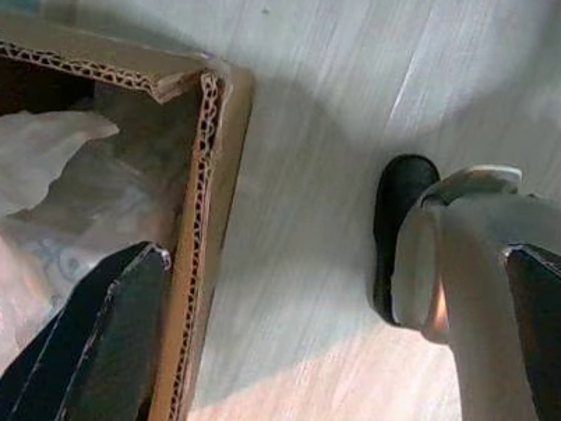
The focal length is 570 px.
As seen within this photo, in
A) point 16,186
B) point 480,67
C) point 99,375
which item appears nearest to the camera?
point 99,375

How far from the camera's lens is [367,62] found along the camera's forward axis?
1.946 feet

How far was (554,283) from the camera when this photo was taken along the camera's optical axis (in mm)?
93

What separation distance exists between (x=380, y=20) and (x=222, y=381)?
43.8cm

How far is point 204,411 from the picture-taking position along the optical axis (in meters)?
0.67

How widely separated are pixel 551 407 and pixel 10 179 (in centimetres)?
26.6

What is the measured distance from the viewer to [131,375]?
9.1 centimetres

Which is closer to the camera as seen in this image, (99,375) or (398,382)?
(99,375)

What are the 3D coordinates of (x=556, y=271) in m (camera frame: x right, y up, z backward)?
(0.046, -0.010, -0.093)

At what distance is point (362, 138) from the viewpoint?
1.991ft

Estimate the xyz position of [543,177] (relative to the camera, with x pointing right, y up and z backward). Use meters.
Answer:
(0.280, 0.035, -0.595)

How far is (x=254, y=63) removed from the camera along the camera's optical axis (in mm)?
599

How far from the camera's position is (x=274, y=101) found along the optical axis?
606 millimetres

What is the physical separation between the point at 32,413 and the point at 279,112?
0.56m

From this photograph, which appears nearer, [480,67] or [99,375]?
[99,375]

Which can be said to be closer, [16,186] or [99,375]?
[99,375]

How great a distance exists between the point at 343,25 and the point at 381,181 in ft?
0.55

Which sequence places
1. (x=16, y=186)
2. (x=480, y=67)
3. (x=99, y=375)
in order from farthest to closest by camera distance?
(x=480, y=67) → (x=16, y=186) → (x=99, y=375)

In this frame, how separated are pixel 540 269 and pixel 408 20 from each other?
537 mm

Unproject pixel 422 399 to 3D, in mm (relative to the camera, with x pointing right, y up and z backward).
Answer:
(166, -222, -664)

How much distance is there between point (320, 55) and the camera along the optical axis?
593 mm

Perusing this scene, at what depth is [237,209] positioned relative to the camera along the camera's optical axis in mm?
629

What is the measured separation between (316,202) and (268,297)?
0.397 ft
